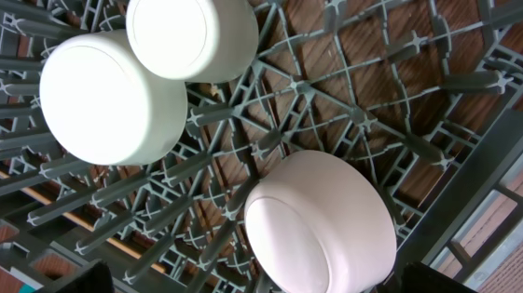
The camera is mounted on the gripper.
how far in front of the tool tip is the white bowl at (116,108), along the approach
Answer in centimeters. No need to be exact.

15 centimeters.

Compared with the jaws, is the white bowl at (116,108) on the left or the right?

Left.

